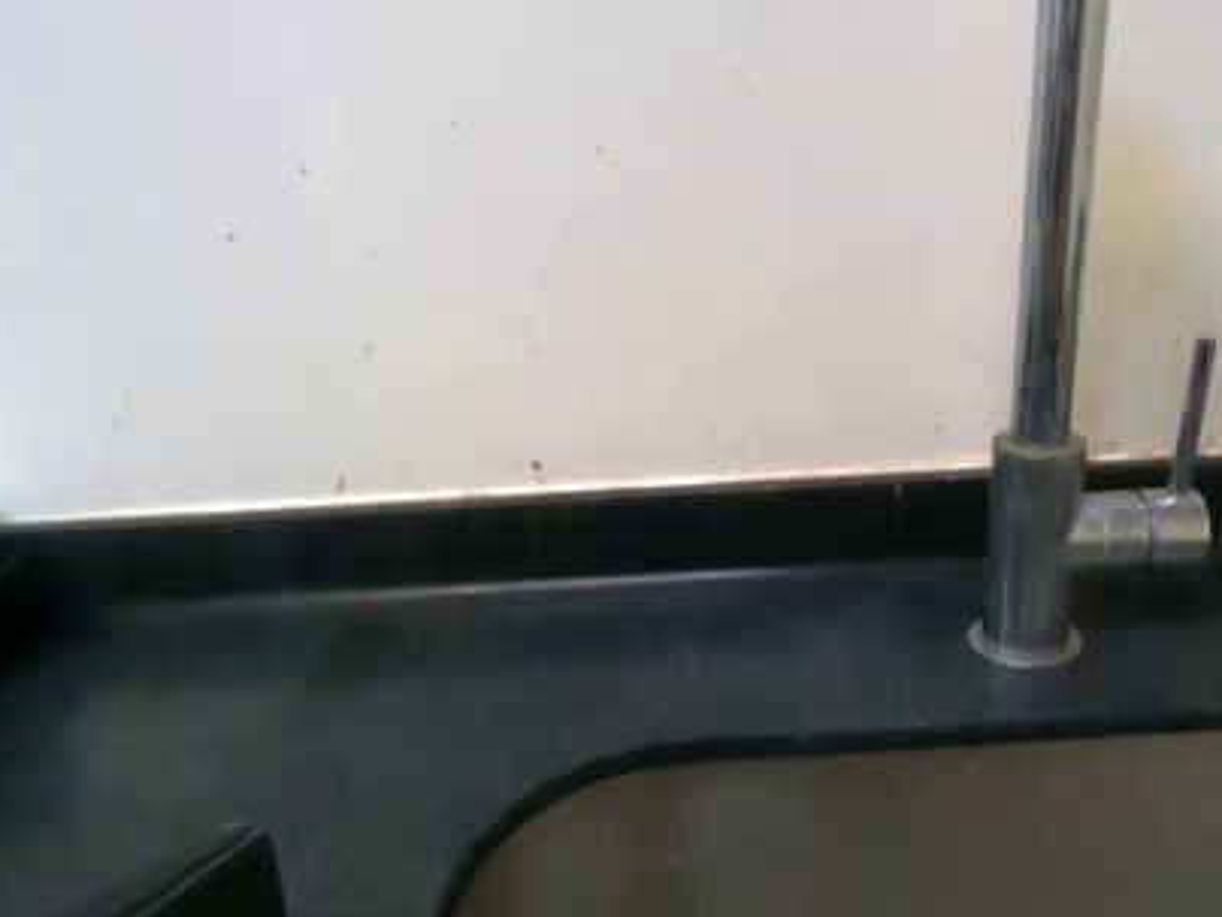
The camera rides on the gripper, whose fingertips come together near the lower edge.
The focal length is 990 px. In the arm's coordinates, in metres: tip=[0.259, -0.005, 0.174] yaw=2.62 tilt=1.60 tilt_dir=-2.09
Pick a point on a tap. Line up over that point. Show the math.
Tap: pixel (1045, 334)
Going straight down, the gripper lands: below the picture
Gap right in the picture ~ 0.098 m
Gap up in the picture ~ 0.301 m
Picture right, in the arm's axes = (cos(yaw), sin(yaw)) = (cos(2.62), sin(2.62)) = (-0.867, 0.498)
Picture up, in the arm's axes = (-sin(yaw), cos(yaw)) = (-0.498, -0.867)
Move = gap right * picture right + gap up * picture up = 0.098 * (-0.867, 0.498) + 0.301 * (-0.498, -0.867) = (-0.235, -0.212) m
Goal = tip + move = (0.259, -0.005) + (-0.235, -0.212) = (0.024, -0.217) m
Distance to move = sqrt((-0.235)**2 + (-0.212)**2) = 0.316 m
Already lined up (within 0.02 m)? 0.316 >= 0.02, so no
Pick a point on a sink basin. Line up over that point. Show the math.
Sink basin: pixel (1011, 879)
Going straight down, the gripper lands: below the picture
Gap right in the picture ~ 0.076 m
Gap up in the picture ~ 0.233 m
Picture right, in the arm's axes = (cos(yaw), sin(yaw)) = (cos(2.62), sin(2.62)) = (-0.867, 0.498)
Picture up, in the arm's axes = (-sin(yaw), cos(yaw)) = (-0.498, -0.867)
Move = gap right * picture right + gap up * picture up = 0.076 * (-0.867, 0.498) + 0.233 * (-0.498, -0.867) = (-0.182, -0.164) m
Goal = tip + move = (0.259, -0.005) + (-0.182, -0.164) = (0.077, -0.169) m
Distance to move = sqrt((-0.182)**2 + (-0.164)**2) = 0.245 m
Already lined up (within 0.02 m)? 0.245 >= 0.02, so no
